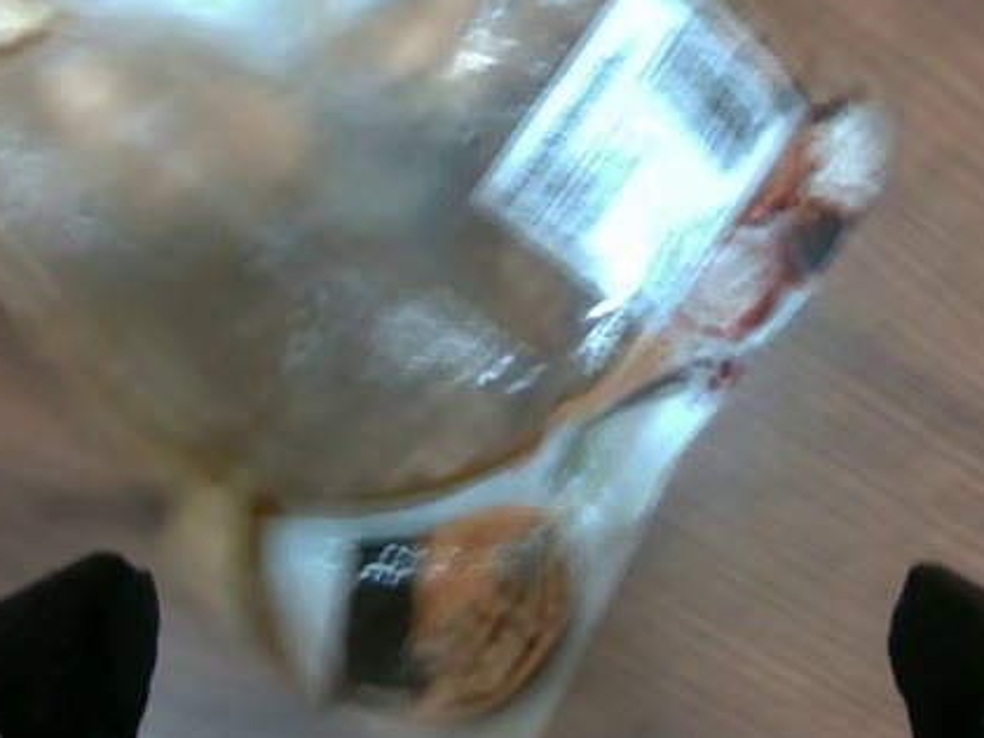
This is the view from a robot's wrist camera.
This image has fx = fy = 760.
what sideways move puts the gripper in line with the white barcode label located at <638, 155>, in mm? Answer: 21 mm to the right
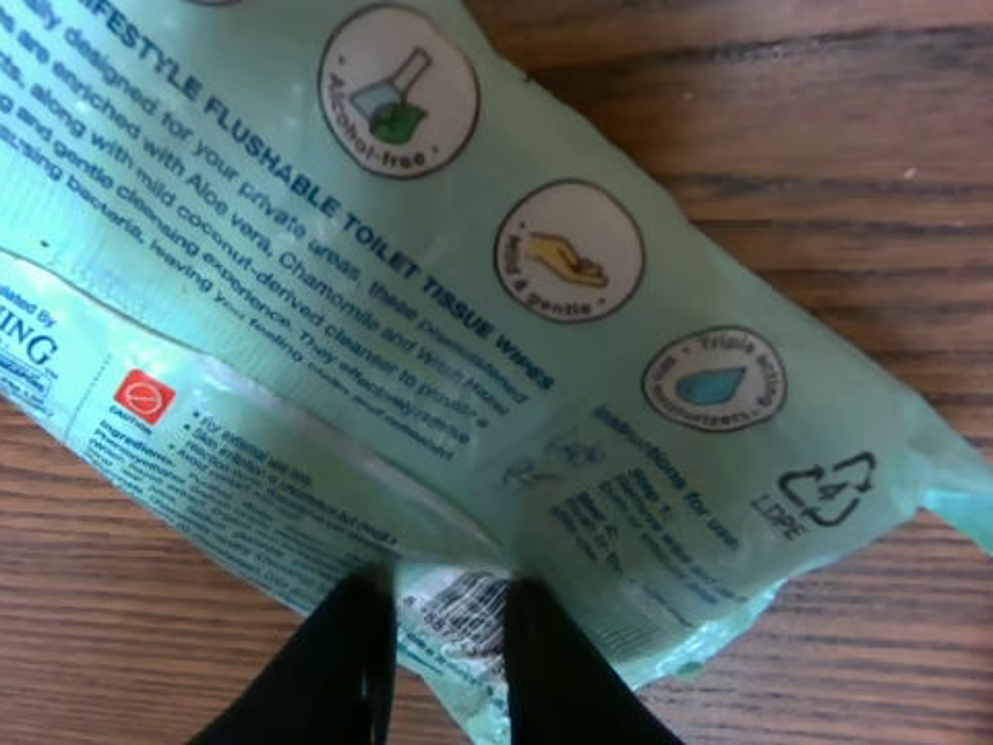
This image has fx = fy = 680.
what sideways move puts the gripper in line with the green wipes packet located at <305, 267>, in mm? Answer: 13 mm to the left
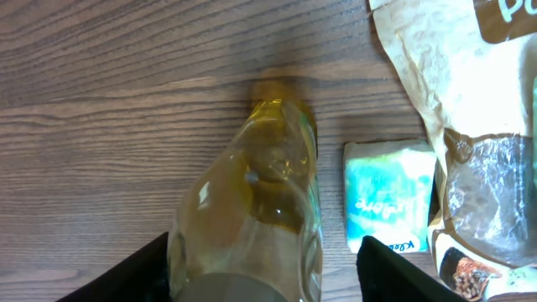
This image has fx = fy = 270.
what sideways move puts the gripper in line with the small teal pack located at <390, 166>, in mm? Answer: 71 mm to the right
